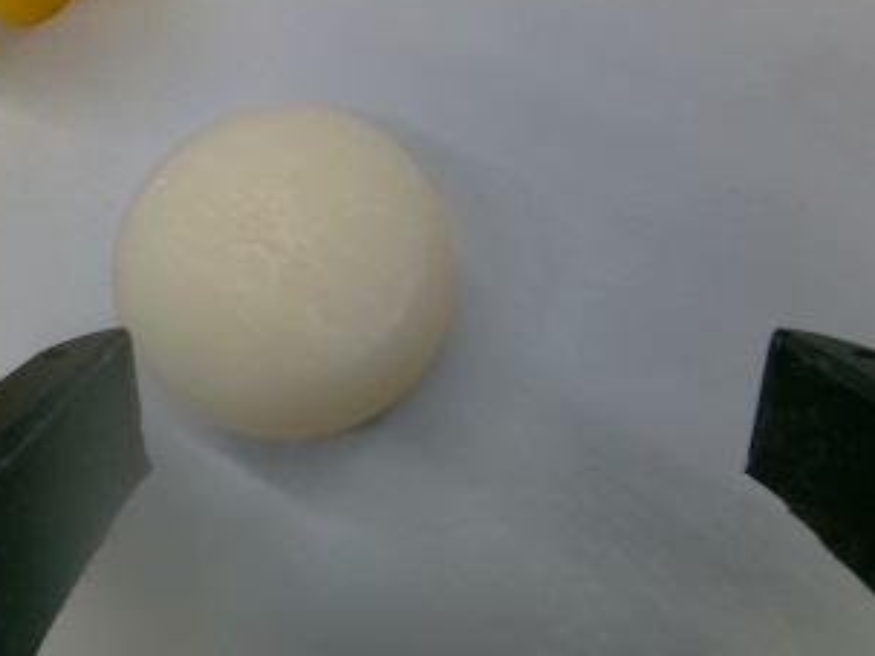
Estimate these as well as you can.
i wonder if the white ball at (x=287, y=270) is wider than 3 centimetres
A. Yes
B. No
A.
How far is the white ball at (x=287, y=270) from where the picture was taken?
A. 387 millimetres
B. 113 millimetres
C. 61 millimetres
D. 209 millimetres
B.
